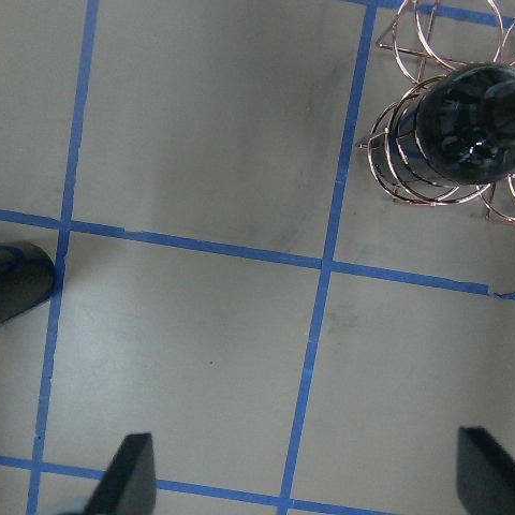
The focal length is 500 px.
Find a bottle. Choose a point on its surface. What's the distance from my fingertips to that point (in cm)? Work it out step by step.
Where the fingertips would meet: at (302, 440), depth ≈ 16.0 cm
Bottle: at (475, 126), depth ≈ 27.4 cm
Forward = object depth − fingertip depth = 27.4 − 16.0 = 11.4 cm
Right of the fingertips ≈ 10.4 cm
Down from the fingertips ≈ -13.1 cm
Total distance = √(forward² + right² + down²) = √(11.4² + 10.4² + (-13.1)²) = 20.2 cm
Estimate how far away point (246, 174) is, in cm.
45.3
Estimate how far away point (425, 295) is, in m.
0.465
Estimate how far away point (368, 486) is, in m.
0.487
